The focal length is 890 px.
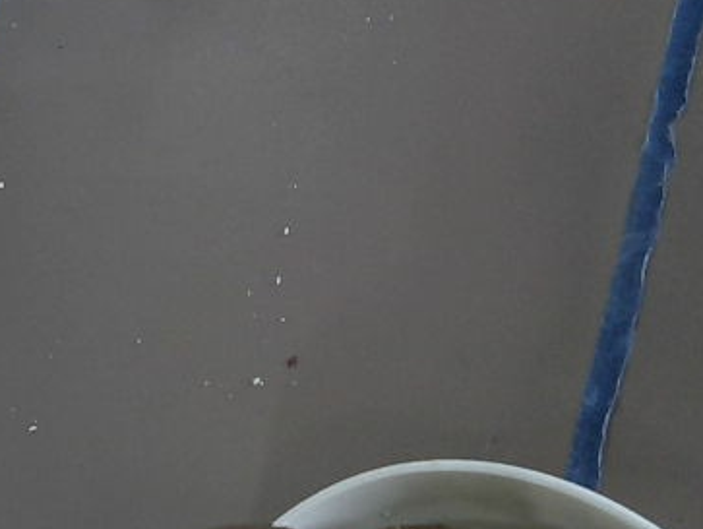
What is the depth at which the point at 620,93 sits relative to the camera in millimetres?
284

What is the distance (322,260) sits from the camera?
0.330 metres

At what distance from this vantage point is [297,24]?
374 mm

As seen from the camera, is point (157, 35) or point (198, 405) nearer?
point (198, 405)

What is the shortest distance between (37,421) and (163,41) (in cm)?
18.7

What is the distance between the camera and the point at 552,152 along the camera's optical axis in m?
0.291

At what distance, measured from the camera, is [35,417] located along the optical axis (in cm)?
39.6

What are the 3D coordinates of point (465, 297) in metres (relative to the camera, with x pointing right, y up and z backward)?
(0.037, -0.011, -0.293)

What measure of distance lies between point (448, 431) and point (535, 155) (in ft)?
0.304

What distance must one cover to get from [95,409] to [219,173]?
0.376 feet

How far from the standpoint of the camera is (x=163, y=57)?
16.49 inches

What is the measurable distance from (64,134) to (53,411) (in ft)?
0.474

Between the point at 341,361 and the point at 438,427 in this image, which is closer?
the point at 438,427

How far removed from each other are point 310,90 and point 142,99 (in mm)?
103

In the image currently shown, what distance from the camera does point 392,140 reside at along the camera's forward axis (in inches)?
12.91

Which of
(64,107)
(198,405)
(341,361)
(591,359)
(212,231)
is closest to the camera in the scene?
(591,359)

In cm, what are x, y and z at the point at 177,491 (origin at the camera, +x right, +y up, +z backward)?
(-6.7, -8.7, -33.6)

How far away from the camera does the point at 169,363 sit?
0.359 meters

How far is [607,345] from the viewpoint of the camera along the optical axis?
0.262m

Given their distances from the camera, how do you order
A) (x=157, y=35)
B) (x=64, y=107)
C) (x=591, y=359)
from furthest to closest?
(x=64, y=107) → (x=157, y=35) → (x=591, y=359)

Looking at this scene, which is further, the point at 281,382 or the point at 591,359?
the point at 281,382

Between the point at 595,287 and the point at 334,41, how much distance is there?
0.152m

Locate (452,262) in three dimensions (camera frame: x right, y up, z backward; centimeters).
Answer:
(3.3, 0.1, -29.9)
